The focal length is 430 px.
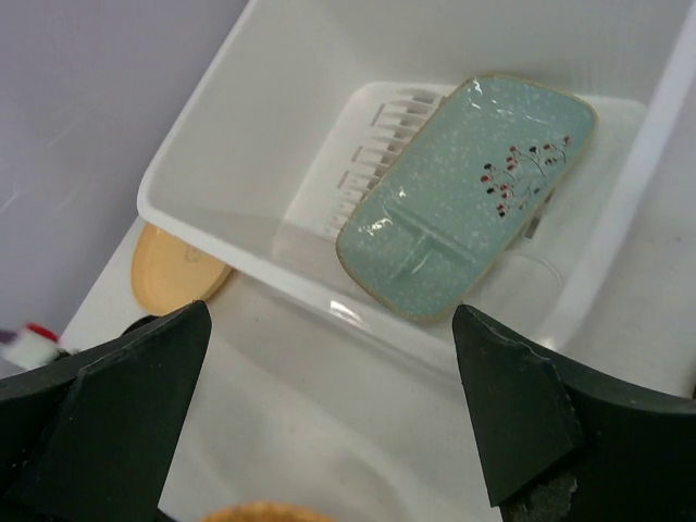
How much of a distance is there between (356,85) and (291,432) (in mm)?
371

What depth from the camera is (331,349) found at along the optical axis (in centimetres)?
40.2

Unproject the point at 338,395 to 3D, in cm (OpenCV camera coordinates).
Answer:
(-0.9, 11.4, 38.0)

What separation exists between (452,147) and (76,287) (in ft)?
2.007

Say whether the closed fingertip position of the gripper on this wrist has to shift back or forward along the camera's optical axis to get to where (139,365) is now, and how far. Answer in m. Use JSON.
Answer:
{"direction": "back", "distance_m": 0.048}

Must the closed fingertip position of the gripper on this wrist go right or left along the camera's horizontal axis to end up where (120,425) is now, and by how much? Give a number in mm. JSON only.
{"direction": "left", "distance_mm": 44}

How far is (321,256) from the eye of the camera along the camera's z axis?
0.421m

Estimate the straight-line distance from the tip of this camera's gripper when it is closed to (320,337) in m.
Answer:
0.270

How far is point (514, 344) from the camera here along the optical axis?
10.3 cm

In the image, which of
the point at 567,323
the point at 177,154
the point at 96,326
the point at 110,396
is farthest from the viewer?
the point at 96,326

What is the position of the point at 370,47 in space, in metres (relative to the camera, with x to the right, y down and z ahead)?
(0.022, -0.224, 0.430)

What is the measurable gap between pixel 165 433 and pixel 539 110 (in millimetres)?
351

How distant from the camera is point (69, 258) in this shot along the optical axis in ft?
2.112

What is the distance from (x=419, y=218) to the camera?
0.366 m

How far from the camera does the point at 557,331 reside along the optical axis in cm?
16.0

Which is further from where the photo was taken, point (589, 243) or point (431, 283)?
point (431, 283)

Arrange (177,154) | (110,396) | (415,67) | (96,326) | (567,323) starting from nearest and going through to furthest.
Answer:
(110,396), (567,323), (177,154), (415,67), (96,326)

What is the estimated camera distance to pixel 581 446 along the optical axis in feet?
0.229

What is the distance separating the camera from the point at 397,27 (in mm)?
385

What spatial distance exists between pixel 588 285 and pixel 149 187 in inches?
12.98

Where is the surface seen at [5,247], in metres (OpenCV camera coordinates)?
(-0.474, -0.028, 0.582)

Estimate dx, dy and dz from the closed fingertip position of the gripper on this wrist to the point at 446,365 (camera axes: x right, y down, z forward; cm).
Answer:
(4.6, 2.4, 2.5)

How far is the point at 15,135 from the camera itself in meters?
0.547

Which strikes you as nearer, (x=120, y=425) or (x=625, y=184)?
(x=120, y=425)

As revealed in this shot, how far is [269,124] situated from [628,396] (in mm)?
407

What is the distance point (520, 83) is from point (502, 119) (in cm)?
3.1

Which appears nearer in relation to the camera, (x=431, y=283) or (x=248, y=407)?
(x=431, y=283)
